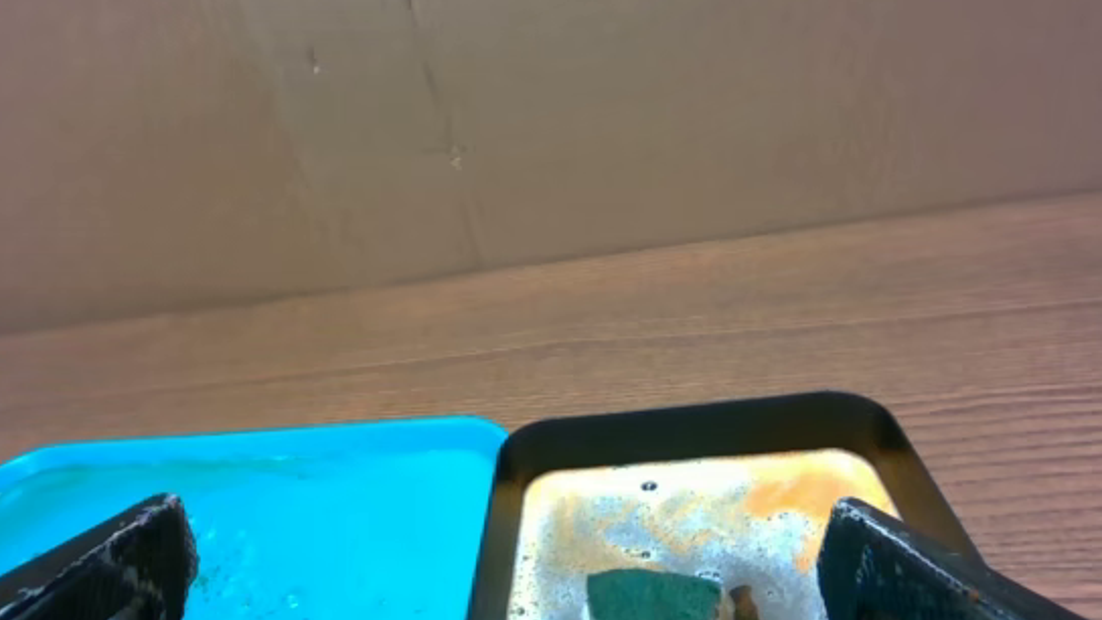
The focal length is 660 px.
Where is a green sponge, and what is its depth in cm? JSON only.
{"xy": [657, 614], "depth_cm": 24.7}
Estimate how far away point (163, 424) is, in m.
0.524
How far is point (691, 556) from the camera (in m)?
0.295
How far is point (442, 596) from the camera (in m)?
0.310
